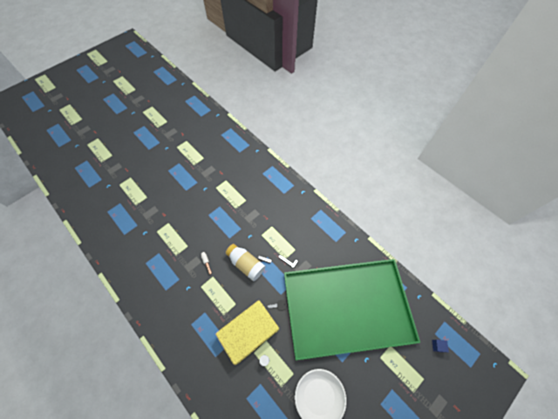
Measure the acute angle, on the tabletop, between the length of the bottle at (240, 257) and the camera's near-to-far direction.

50°

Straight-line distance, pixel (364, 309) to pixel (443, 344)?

16.7 centimetres

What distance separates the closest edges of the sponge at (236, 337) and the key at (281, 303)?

0.9 centimetres

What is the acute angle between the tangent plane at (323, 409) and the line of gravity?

89°

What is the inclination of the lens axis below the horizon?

64°

